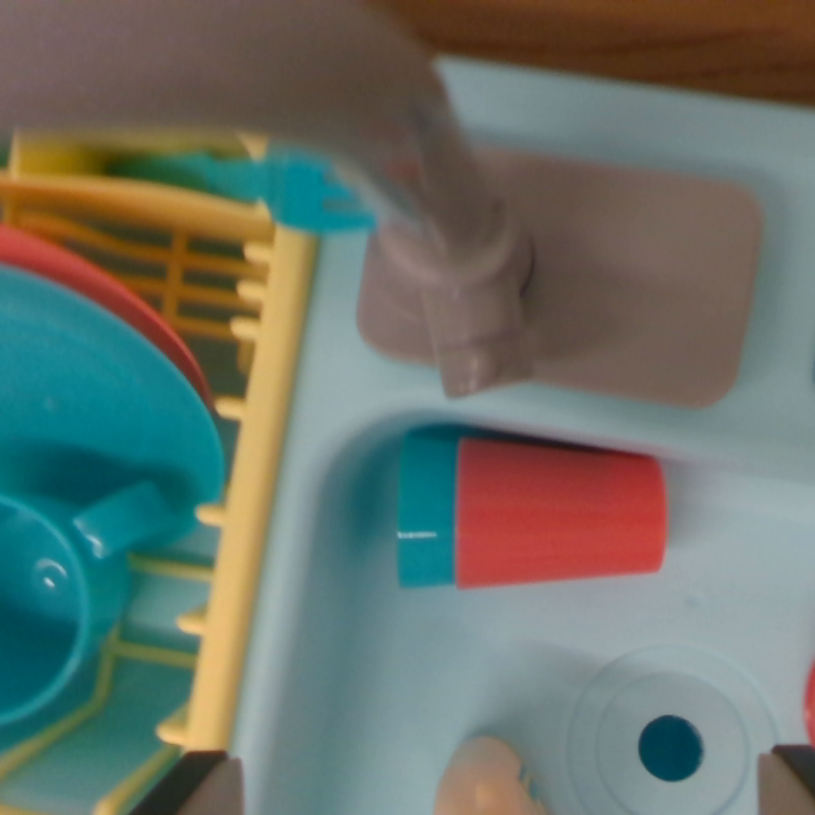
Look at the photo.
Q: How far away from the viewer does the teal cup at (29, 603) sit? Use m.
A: 0.299 m
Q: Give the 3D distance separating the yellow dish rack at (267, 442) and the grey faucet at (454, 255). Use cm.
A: 8.0 cm
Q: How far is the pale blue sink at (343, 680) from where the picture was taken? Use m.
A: 0.288 m
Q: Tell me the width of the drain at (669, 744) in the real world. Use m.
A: 0.017 m
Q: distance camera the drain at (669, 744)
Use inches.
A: 11.6 in
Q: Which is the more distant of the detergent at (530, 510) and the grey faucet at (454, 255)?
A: the detergent
